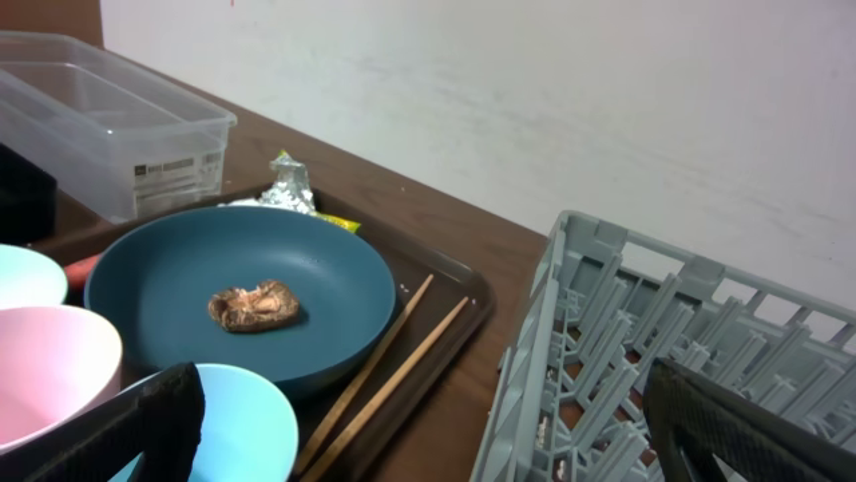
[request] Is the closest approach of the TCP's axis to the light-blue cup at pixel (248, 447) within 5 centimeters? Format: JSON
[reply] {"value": false}
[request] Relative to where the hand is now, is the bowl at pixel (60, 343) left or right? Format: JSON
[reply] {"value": "left"}
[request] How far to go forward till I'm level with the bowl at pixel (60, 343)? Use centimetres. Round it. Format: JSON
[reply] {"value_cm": 9}
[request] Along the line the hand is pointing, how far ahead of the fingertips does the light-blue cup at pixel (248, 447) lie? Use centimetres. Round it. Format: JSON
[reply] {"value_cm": 6}
